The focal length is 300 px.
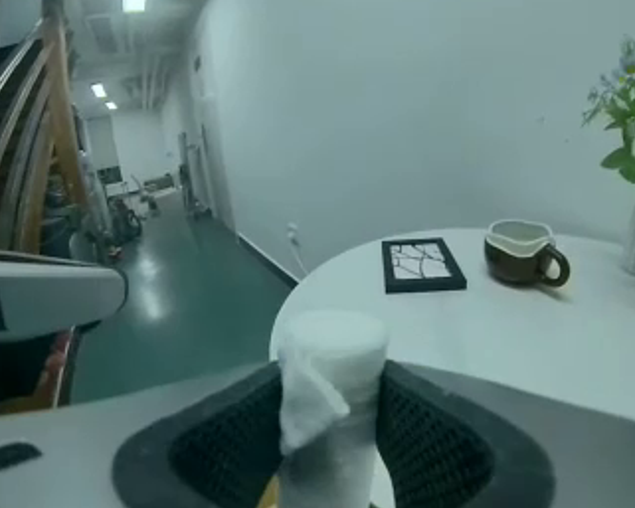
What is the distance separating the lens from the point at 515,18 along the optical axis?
0.410 meters

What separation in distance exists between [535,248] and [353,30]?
2.787 ft

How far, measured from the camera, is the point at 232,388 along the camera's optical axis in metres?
0.091

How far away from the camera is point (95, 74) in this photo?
3112mm

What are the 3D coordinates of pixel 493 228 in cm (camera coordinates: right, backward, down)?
(25.7, -39.5, -3.3)

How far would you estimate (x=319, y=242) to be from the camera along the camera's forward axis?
1394 mm

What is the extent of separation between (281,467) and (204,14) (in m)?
2.976

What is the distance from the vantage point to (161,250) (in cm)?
271.3

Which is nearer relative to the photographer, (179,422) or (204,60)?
(179,422)

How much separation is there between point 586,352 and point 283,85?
4.640ft

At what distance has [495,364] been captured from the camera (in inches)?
10.21

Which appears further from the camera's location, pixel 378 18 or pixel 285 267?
pixel 285 267

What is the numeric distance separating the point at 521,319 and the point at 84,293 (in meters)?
0.397

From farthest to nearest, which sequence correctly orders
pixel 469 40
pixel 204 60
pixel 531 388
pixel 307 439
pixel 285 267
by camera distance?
1. pixel 204 60
2. pixel 285 267
3. pixel 469 40
4. pixel 531 388
5. pixel 307 439

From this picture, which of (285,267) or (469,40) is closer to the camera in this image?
(469,40)

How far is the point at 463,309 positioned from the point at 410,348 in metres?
0.097

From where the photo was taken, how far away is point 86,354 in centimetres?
138.3

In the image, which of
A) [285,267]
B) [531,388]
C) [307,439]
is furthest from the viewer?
[285,267]

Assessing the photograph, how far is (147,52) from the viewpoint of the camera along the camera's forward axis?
2900 mm

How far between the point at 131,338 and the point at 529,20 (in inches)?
80.56

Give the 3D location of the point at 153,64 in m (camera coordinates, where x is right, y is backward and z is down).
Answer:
(-2.304, -3.343, -2.541)

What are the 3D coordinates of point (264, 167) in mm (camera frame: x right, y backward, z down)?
(-322, -1711, -513)

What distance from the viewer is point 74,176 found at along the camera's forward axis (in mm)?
1853
